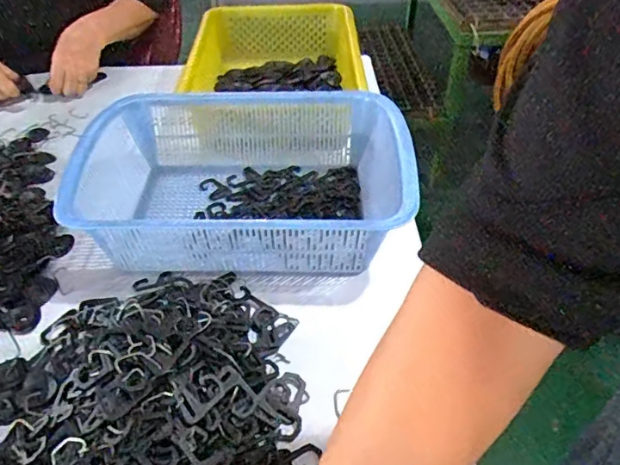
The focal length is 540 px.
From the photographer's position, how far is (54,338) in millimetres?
504

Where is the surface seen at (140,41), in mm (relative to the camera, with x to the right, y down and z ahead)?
(-354, -399, 1101)

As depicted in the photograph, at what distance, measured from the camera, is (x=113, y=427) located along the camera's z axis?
1.310 ft

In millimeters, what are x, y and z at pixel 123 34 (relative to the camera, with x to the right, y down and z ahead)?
(-351, -372, 988)

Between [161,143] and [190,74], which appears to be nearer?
[161,143]

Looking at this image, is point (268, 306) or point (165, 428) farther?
point (268, 306)

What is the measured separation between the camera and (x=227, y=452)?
40.6cm

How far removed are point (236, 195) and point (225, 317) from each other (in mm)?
216

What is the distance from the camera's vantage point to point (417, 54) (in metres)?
1.998

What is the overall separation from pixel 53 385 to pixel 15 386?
0.032m

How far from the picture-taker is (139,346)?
44.5cm

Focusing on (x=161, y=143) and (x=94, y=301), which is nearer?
(x=94, y=301)

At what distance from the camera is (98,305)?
1.762 ft

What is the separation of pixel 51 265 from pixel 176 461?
299 mm

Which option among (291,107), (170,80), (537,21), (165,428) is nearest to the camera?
(165,428)

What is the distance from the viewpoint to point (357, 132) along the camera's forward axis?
2.317 feet

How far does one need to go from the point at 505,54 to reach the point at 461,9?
2.933ft

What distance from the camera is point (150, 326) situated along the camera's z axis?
464 mm

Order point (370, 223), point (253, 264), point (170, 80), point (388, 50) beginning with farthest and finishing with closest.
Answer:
point (388, 50)
point (170, 80)
point (253, 264)
point (370, 223)

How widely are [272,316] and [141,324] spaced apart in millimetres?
130

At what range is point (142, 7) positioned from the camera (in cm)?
99.6

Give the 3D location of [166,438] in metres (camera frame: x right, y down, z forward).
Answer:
(-0.108, 0.155, 0.396)

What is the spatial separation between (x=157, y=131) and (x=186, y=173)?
0.219 ft
